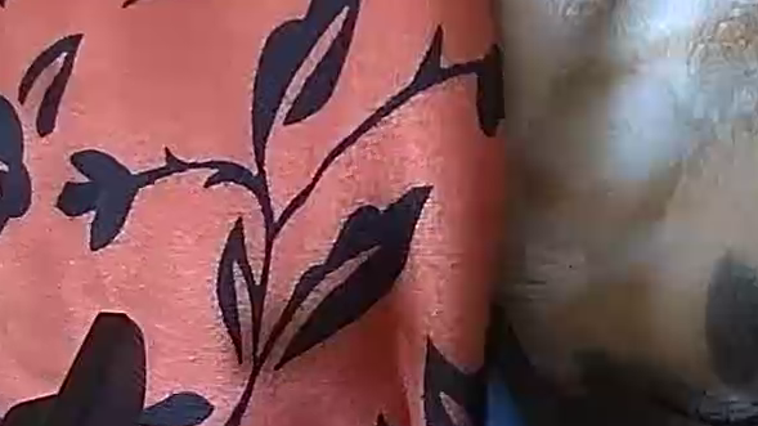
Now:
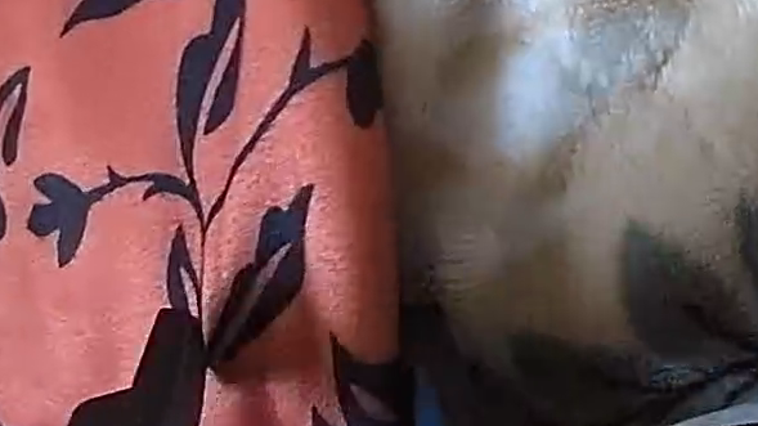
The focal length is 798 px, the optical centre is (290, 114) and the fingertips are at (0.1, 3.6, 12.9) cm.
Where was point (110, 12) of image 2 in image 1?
out of view
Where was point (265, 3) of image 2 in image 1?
out of view
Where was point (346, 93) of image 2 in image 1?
[476, 97]
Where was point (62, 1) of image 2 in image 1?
out of view
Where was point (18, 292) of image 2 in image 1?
[37, 273]
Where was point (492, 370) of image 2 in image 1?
[564, 389]
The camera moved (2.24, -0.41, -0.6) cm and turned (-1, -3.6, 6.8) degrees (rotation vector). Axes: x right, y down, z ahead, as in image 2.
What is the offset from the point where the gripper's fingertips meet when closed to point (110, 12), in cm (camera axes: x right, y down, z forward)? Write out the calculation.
Match in image 1: out of view, so can't triangulate
Depth ≈ 15.5 cm
Right of the camera = (x - centre x) · depth / focal length = (110 - 290) · 15.5 / 798 = -3.5 cm
Down from the camera = (y - centre y) · depth / focal length = (12 - 114) · 15.5 / 798 = -2.0 cm
From the fingertips = (right, down, depth) - fingertips = (-3.5, -2.0, 15.5) - (0.1, 3.6, 12.9) = (-3.6, -5.6, 2.6) cm
Between the fingers? no
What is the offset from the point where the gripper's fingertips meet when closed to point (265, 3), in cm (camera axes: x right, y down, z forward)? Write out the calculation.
Match in image 1: out of view, so can't triangulate
Depth ≈ 12.7 cm
Right of the camera = (x - centre x) · depth / focal length = (265 - 290) · 12.7 / 798 = -0.4 cm
Down from the camera = (y - centre y) · depth / focal length = (3 - 114) · 12.7 / 798 = -1.8 cm
From the fingertips = (right, down, depth) - fingertips = (-0.4, -1.8, 12.7) - (0.1, 3.6, 12.9) = (-0.5, -5.4, -0.2) cm
Between the fingers? no
